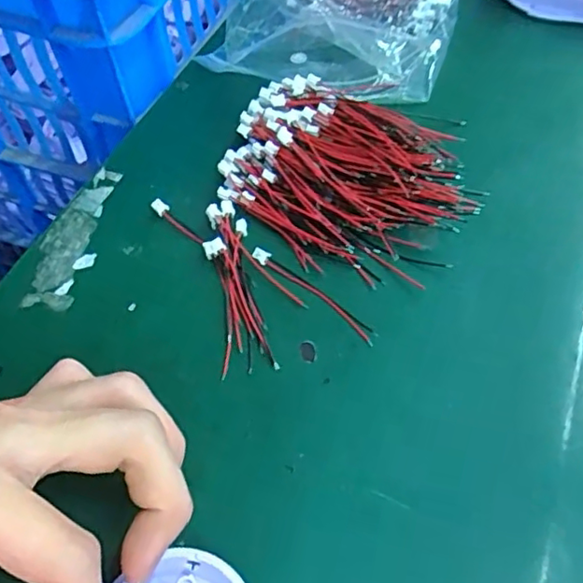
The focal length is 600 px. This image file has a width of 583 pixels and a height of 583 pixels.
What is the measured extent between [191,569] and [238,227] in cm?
15.0

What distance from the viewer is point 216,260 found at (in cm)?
28.0

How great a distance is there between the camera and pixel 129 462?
0.188 meters

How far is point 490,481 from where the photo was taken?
221 millimetres

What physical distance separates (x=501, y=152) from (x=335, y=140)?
3.47 inches

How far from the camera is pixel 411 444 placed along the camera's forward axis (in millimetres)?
231

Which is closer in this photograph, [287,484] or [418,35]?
[287,484]

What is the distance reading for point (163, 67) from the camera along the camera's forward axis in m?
0.368

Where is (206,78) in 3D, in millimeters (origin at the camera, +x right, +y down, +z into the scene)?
(-50, -127, 353)

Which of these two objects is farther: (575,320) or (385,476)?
(575,320)

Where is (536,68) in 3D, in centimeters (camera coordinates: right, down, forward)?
(14.3, -13.0, 33.9)

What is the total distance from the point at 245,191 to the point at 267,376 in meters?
0.096

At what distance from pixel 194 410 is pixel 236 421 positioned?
19 mm

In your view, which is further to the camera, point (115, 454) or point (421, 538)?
point (421, 538)

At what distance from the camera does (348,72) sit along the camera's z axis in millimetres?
316

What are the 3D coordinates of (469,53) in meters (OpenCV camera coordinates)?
(0.108, -0.145, 0.354)

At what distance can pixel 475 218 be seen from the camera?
0.288 m

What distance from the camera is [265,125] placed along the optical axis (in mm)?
308

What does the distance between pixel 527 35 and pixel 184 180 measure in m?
0.231

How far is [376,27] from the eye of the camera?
0.338 meters

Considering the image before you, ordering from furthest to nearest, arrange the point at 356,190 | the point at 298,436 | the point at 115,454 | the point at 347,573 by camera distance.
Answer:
the point at 356,190
the point at 298,436
the point at 347,573
the point at 115,454

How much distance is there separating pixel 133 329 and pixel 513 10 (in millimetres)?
314

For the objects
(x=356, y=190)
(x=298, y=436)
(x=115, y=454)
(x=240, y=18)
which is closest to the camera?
(x=115, y=454)
